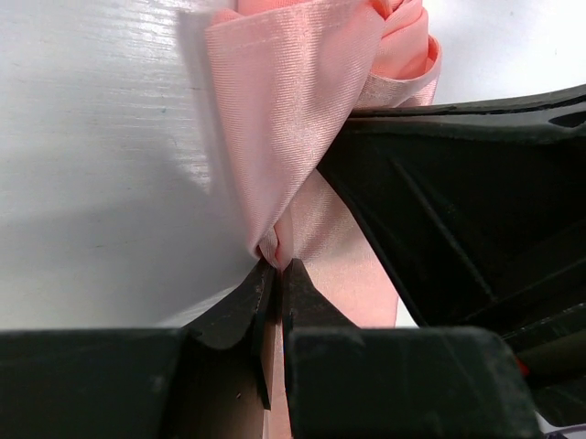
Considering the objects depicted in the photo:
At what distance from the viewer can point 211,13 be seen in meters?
0.101

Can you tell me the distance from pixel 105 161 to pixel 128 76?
25mm

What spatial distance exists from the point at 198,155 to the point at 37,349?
0.090 m

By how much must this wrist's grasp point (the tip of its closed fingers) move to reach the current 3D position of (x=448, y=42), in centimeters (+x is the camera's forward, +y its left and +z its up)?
(0.9, -7.4, 9.8)

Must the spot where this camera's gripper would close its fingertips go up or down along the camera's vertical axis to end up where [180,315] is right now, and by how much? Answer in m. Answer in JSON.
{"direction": "down", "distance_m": 0.019}

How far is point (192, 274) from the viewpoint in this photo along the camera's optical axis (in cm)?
13.5

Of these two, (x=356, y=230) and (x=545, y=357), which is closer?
(x=545, y=357)

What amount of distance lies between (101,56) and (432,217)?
0.317 ft

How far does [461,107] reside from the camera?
0.098 m

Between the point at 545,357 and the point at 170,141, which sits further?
the point at 170,141

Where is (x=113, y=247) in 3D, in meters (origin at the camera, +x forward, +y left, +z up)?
(0.113, 0.058, -0.007)

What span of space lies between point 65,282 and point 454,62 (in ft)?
0.598

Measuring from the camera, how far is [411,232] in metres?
0.104

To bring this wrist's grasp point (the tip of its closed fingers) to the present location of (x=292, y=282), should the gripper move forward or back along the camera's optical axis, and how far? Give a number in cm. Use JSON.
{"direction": "back", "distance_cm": 3.9}

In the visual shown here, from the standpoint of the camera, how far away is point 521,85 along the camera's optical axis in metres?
0.207

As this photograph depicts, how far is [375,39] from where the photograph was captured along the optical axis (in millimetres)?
102

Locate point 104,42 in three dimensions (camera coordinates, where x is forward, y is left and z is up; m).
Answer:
(0.090, 0.048, 0.046)

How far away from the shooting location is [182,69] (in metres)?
0.103

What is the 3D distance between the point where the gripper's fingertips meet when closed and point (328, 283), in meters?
0.029

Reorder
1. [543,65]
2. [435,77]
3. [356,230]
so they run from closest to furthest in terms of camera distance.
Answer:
[435,77] → [356,230] → [543,65]

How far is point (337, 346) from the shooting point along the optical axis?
0.108 feet

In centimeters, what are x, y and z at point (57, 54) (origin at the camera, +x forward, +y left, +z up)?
(8.6, 5.8, 4.1)

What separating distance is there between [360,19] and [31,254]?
11.3cm

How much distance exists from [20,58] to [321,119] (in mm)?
75

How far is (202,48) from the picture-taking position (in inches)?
4.07

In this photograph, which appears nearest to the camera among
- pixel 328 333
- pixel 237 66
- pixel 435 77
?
pixel 328 333

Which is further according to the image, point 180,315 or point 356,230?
point 356,230
